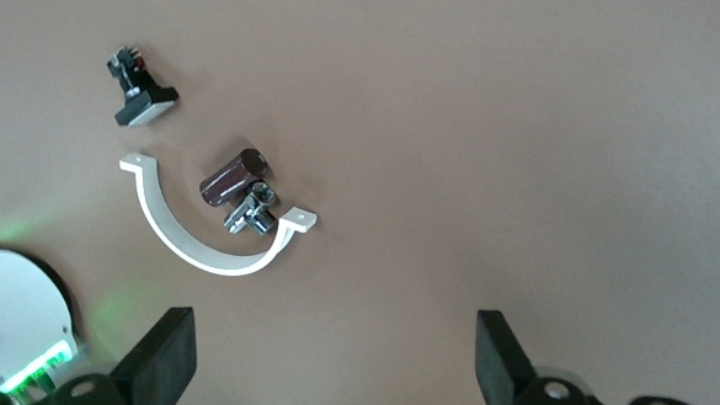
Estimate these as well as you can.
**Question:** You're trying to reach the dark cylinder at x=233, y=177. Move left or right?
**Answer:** From what I can see, left.

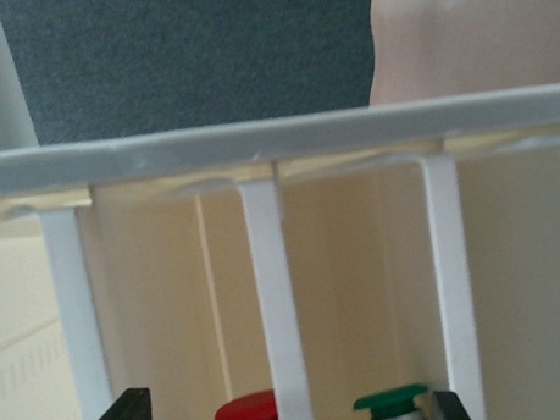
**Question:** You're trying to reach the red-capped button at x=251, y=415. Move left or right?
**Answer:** From what I can see, left.

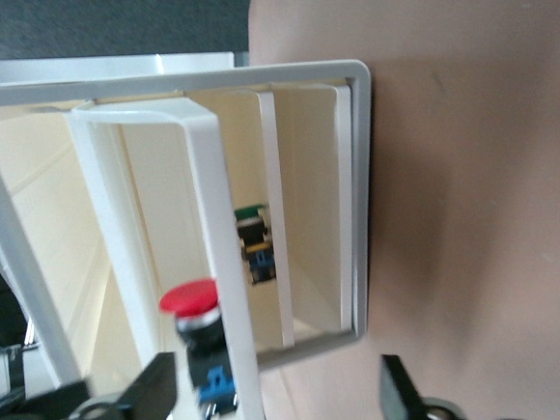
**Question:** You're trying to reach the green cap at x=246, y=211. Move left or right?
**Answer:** From what I can see, left.

